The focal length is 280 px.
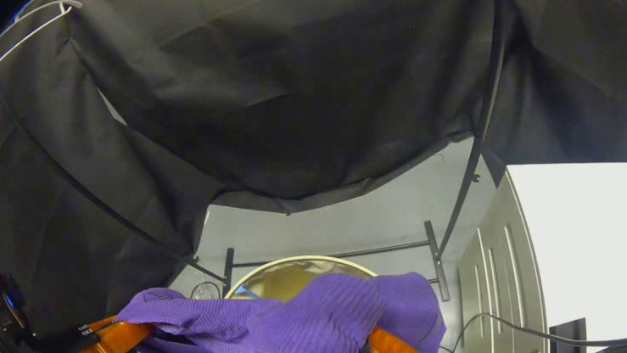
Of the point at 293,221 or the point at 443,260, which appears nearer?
the point at 443,260

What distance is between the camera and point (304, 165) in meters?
1.121

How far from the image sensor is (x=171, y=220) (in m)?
1.116

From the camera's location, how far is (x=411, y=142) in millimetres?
1084

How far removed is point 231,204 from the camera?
1287mm

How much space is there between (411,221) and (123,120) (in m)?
1.285

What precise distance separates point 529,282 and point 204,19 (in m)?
1.059

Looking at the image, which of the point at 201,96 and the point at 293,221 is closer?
the point at 201,96

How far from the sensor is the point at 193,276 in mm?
1099

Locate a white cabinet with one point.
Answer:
(594, 248)

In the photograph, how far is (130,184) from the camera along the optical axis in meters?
0.895

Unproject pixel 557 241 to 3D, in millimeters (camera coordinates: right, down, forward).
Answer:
(373, 104, 281)

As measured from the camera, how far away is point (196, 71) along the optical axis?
775 millimetres

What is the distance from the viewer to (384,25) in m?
0.699

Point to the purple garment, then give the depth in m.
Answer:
(314, 320), 0.112 m

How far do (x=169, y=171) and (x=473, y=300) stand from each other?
1.263 meters

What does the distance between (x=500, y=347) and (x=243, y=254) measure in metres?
1.071

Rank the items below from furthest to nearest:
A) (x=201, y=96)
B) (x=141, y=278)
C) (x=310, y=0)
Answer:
(x=141, y=278), (x=201, y=96), (x=310, y=0)

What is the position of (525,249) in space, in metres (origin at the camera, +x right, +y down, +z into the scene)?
(0.339, 0.125, 0.323)
